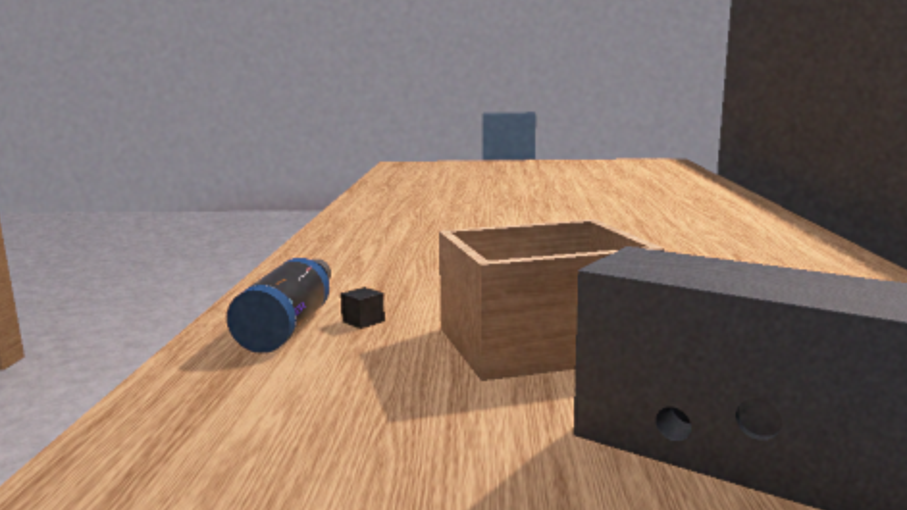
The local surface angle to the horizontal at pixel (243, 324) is 90°.
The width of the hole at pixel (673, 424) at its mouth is 0.9 inches.
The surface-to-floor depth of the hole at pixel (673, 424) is 1.1 inches.
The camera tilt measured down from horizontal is 14°.
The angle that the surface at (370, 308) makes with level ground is 89°.
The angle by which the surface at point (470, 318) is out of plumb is 0°.
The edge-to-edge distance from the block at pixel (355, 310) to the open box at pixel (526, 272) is 2.3 inches.
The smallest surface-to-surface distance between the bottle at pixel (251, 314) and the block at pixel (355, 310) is 0.7 inches.
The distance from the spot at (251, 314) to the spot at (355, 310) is 4.0 inches.
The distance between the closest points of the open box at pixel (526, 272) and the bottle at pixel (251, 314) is 4.6 inches.
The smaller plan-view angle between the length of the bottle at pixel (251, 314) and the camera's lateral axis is 81°.
